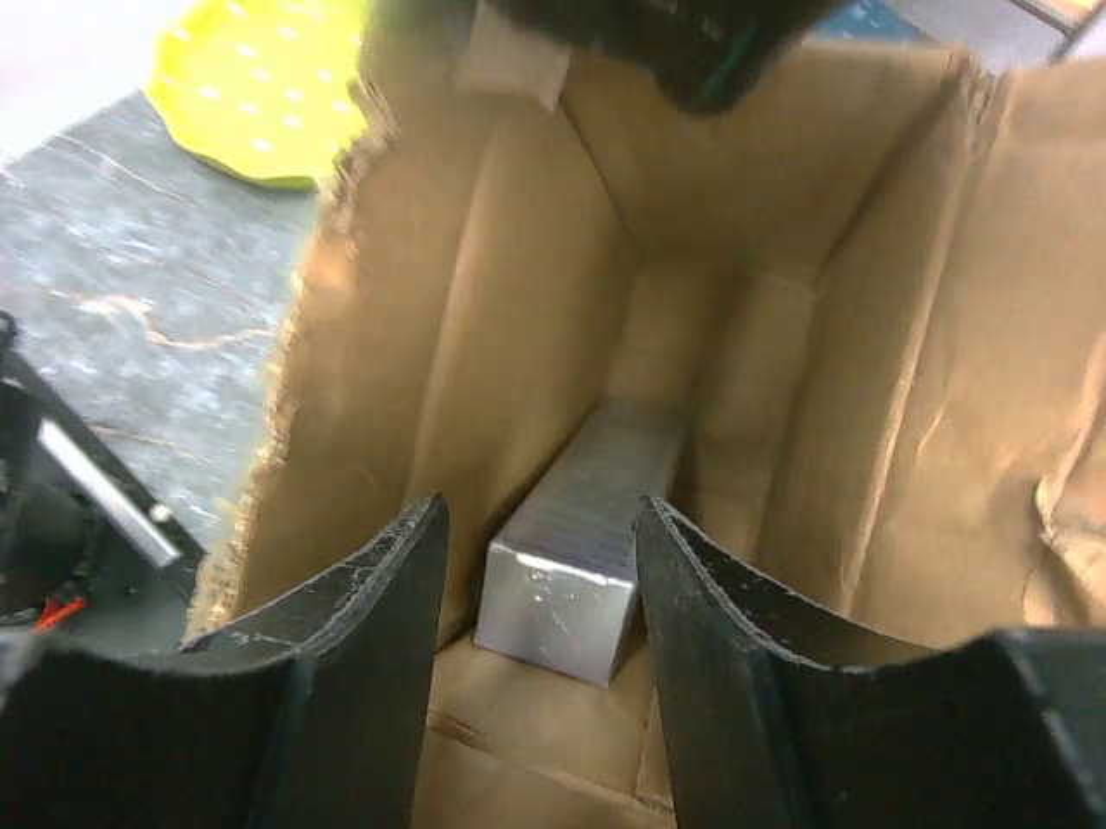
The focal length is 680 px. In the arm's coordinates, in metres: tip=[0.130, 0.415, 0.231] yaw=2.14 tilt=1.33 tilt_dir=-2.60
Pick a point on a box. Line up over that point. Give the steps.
Box: at (559, 603)
Spot straight below the gripper: (524, 570)
Error right in the image ≈ 0.010 m
Error up in the image ≈ -0.009 m
Image right, in the arm's axes = (cos(yaw), sin(yaw)) = (cos(2.14), sin(2.14)) = (-0.539, 0.842)
Image up, in the arm's axes = (-sin(yaw), cos(yaw)) = (-0.842, -0.539)
Move = error right * image right + error up * image up = 0.010 * (-0.539, 0.842) + (-0.009) * (-0.842, -0.539) = (0.002, 0.013) m
Target = tip + move = (0.130, 0.415) + (0.002, 0.013) = (0.132, 0.428) m
Distance to move = sqrt(0.002^2 + 0.013^2) = 0.013 m
Lined up before moving (within 0.02 m)? 0.013 < 0.02, so yes
